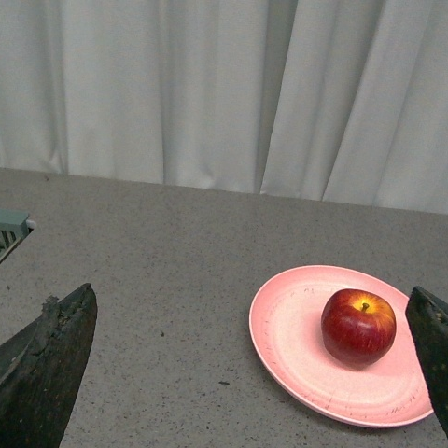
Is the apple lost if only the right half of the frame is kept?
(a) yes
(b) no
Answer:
b
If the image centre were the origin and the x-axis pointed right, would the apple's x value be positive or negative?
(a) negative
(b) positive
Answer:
b
